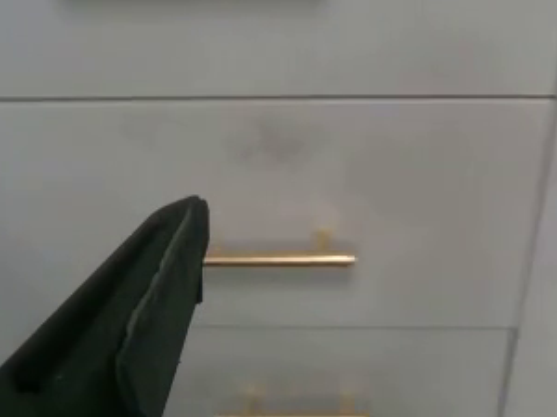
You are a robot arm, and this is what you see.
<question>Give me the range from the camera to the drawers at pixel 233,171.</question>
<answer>The camera is 0.437 meters from the drawers at pixel 233,171.</answer>
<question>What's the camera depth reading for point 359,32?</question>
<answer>It's roughly 0.350 meters from the lens.</answer>
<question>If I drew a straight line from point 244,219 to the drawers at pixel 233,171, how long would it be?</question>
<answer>0.047 meters or so.</answer>
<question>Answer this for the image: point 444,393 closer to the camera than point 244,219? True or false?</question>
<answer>False.</answer>
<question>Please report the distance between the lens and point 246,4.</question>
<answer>Looks like 0.350 meters.</answer>
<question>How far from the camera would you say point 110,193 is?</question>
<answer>Close to 0.468 meters.</answer>
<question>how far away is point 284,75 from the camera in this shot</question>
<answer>That's 0.378 meters.</answer>
